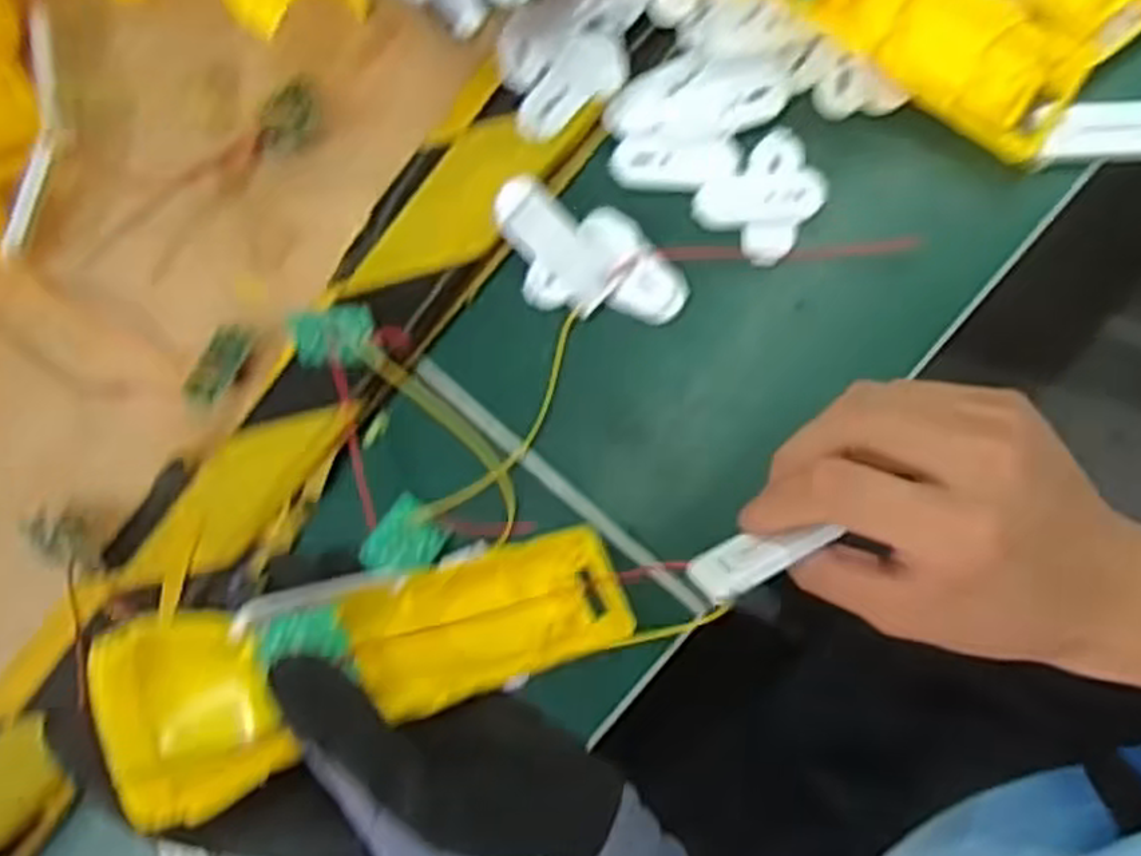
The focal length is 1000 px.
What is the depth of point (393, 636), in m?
0.294
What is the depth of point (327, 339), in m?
0.400
